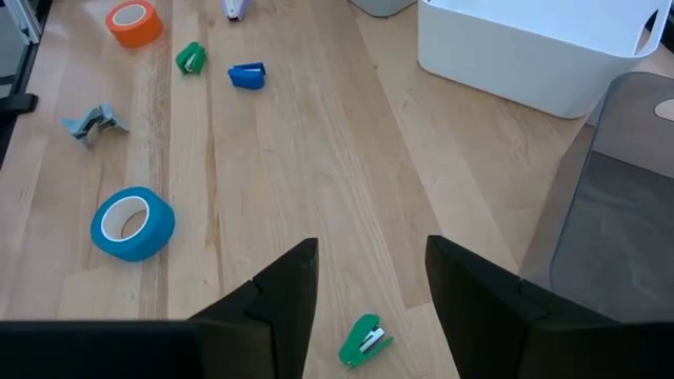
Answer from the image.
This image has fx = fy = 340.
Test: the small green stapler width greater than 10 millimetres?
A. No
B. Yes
B.
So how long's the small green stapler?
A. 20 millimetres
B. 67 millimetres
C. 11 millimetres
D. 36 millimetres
D.
